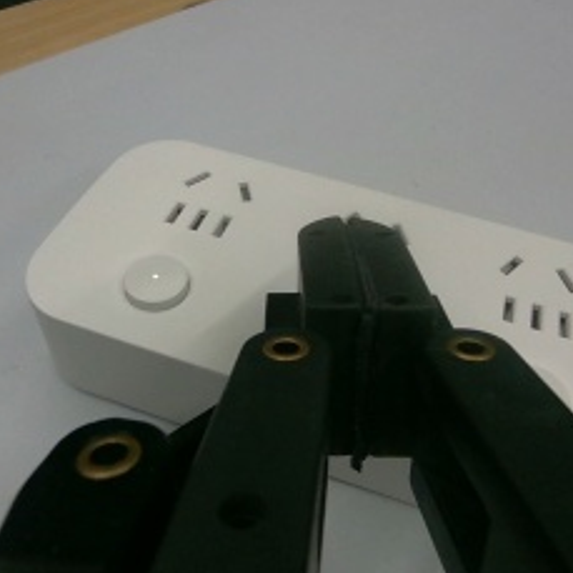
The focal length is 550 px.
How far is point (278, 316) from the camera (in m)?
0.093
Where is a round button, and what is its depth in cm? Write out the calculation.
Position in the image: (156, 283)
Opposite edges: (123, 283), (188, 283)
Size in pixels = 188 - 123 = 65 px
Actual size: about 1.5 cm
Distance = focal length * actual size / size in pixels = 550 * 1.5 / 65 = 12.7 cm
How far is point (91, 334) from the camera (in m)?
0.118
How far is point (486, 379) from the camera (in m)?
0.071
